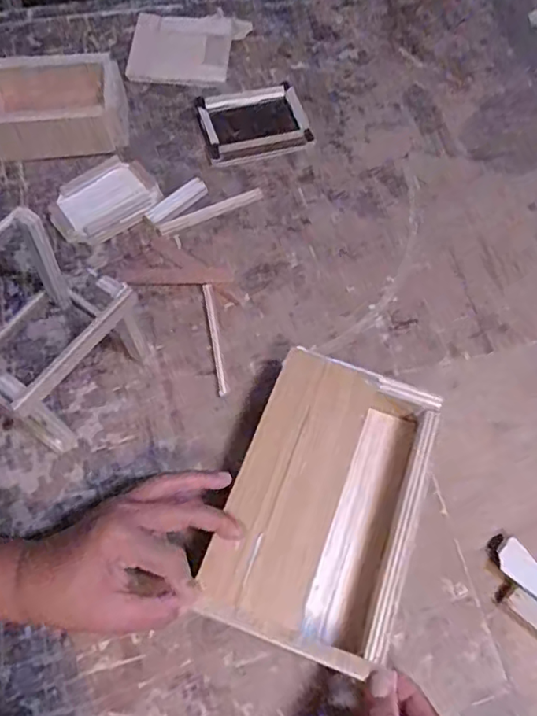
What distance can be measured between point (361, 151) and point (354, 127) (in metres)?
0.035

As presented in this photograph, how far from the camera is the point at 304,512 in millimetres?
414

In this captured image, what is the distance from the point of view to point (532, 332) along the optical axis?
536 millimetres

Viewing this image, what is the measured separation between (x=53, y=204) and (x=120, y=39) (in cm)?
27.2

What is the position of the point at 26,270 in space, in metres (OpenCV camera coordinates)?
(-0.240, -0.087, 0.547)

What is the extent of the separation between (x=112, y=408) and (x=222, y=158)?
0.301 metres

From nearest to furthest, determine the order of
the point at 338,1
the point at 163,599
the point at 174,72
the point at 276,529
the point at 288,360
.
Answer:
the point at 163,599
the point at 276,529
the point at 288,360
the point at 174,72
the point at 338,1

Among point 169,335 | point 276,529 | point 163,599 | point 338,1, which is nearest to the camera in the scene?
point 163,599

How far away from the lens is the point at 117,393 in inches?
19.81

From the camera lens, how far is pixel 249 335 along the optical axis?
526 millimetres

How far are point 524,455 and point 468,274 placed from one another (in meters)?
0.190

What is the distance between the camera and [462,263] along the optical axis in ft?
1.864

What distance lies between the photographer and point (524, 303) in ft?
1.803

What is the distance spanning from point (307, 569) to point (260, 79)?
1.822ft

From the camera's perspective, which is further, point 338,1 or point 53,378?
point 338,1

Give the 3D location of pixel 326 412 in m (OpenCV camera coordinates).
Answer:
(0.046, 0.044, 0.442)

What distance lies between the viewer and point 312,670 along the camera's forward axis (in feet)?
1.363

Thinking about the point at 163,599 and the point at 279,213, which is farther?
the point at 279,213

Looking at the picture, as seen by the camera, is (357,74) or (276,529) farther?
(357,74)

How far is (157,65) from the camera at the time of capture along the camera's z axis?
2.167ft

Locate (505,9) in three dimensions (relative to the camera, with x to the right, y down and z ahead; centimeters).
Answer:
(31.3, -46.1, 72.7)

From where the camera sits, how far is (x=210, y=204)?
0.586 meters

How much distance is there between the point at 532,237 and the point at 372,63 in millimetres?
293
